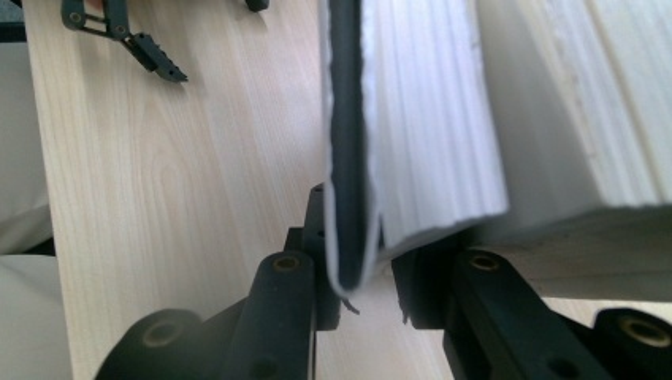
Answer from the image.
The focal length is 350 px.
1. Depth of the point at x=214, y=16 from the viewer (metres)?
The estimated depth of the point at x=214, y=16 from the camera is 0.275 m.
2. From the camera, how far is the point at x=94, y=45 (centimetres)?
Relative to the camera, the point at x=94, y=45 sits at a depth of 25.5 cm.
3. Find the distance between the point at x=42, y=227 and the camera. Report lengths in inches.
The point at x=42, y=227 lies at roughly 13.5 in from the camera.
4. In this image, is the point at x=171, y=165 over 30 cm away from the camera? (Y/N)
N
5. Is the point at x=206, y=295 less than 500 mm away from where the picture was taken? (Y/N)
Y
